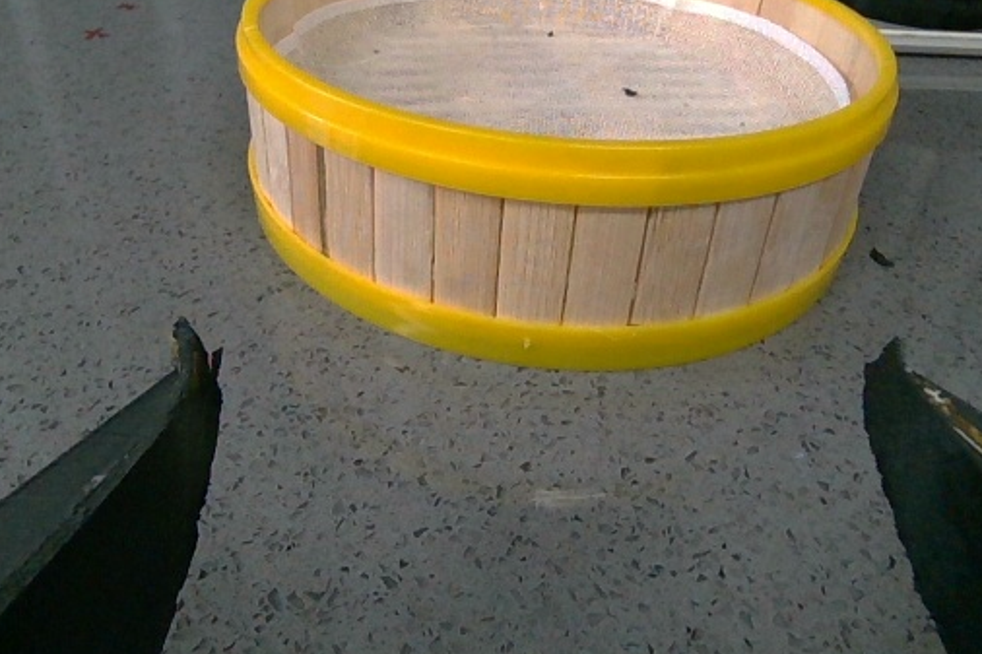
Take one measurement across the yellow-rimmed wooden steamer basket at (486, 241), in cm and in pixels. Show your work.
Real size ≈ 17.6 cm
Edges: (251, 123), (861, 178)
Apparent size = sqrt((861 - 251)^2 + (178 - 123)^2) = 612 px
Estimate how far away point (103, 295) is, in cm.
22.8
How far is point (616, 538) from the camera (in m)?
0.166
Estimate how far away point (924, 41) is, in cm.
44.5
